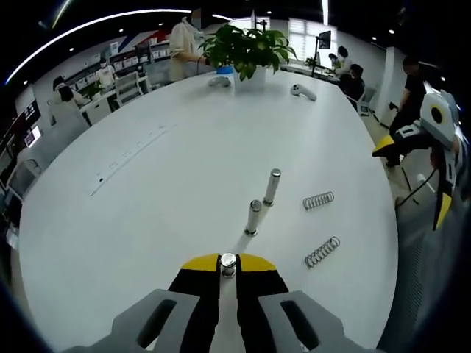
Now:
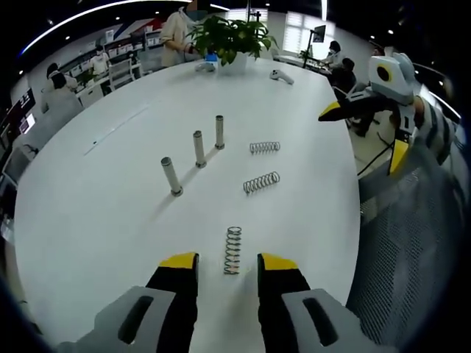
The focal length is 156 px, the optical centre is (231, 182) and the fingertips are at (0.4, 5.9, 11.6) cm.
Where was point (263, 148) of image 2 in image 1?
[318, 202]
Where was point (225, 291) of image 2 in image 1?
out of view
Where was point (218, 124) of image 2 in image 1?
[273, 180]
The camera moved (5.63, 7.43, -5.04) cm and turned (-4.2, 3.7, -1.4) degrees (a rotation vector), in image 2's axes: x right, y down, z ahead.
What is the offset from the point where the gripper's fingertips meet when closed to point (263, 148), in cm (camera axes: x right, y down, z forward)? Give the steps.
In image 1: (318, 202)
Lens distortion: too large to triangulate
Depth ~ 25.7 cm
Right of the camera ~ 5.5 cm
Down from the camera ~ -5.9 cm
Offset = (right, down, depth) - fingertips = (5.5, -5.9, 25.7) - (0.4, 5.9, 11.6) = (5.1, -11.8, 14.1) cm
Would the fingertips close on that exact spot? no
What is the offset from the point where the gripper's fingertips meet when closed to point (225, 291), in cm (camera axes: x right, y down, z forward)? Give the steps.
In image 1: out of view, so can't triangulate
Depth ~ 13.0 cm
Right of the camera ~ -0.6 cm
Down from the camera ~ 11.1 cm
Offset = (right, down, depth) - fingertips = (-0.6, 11.1, 13.0) - (0.4, 5.9, 11.6) = (-1.0, 5.2, 1.4) cm
Would the fingertips close on that exact spot? no
